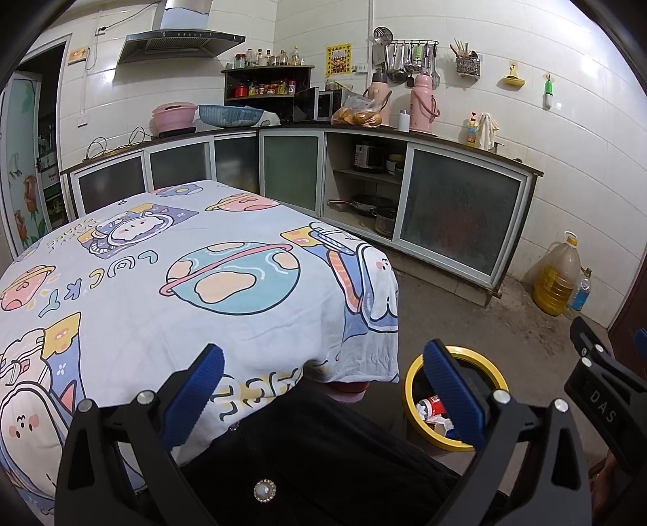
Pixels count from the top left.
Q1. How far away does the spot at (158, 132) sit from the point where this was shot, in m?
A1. about 1.347 m

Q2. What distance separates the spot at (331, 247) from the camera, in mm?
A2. about 377 mm

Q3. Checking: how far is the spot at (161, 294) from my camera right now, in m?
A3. about 0.246 m

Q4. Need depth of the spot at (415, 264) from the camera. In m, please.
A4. about 1.292 m

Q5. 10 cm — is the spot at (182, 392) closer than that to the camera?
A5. yes

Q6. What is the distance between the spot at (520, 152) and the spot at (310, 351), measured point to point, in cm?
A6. about 169.1 cm

